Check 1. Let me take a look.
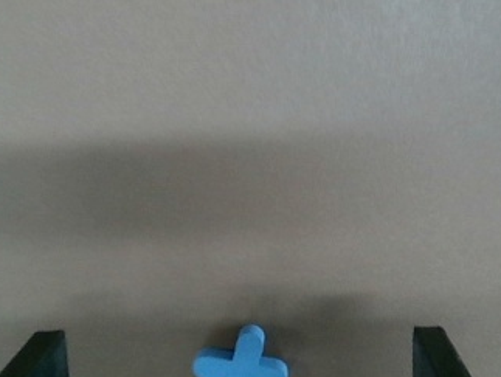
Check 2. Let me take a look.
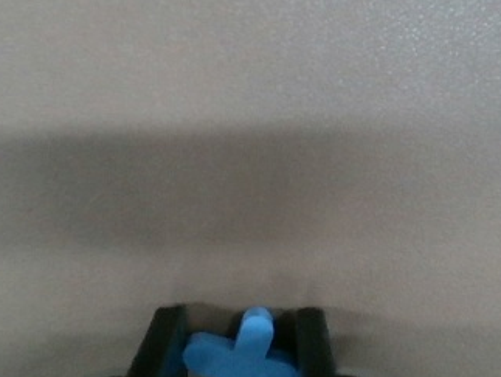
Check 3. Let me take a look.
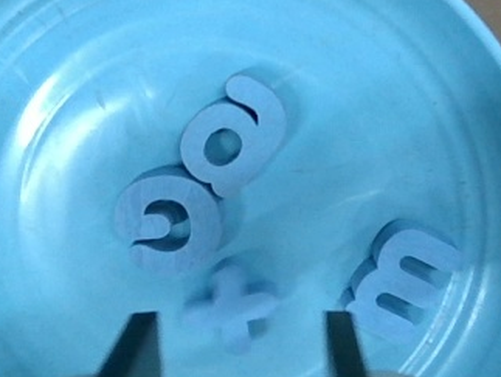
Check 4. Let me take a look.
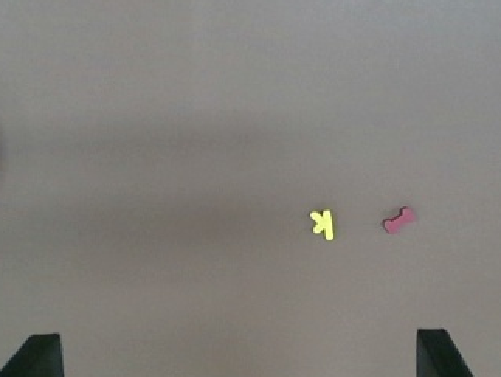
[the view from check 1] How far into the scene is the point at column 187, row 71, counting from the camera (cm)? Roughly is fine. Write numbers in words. Nineteen centimetres.
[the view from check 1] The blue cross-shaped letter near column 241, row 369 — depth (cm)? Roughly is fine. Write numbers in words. Twenty centimetres.
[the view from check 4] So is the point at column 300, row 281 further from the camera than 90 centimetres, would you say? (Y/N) N.
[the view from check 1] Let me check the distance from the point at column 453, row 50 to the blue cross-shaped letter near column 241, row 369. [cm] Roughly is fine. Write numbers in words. Twelve centimetres.
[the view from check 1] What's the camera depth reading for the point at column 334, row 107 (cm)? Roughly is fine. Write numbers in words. Nineteen centimetres.
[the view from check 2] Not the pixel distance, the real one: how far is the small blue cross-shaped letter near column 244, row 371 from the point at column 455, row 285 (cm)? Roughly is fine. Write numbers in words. Six centimetres.
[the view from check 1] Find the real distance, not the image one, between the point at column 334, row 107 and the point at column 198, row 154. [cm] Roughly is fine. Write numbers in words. Five centimetres.
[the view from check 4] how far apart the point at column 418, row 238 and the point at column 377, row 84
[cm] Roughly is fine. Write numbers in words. Seventeen centimetres.
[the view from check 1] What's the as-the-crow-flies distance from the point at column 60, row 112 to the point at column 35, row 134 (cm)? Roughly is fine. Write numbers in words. One centimetre.
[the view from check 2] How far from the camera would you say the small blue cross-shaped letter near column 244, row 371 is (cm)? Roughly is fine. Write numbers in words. Fifteen centimetres.
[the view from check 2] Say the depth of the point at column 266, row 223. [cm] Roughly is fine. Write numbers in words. Fifteen centimetres.
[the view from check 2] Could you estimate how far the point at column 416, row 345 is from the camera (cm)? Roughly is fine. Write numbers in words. Fifteen centimetres.
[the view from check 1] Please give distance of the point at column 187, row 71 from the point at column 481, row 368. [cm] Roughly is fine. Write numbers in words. Thirteen centimetres.
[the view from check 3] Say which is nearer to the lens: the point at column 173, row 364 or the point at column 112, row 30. The point at column 112, row 30.
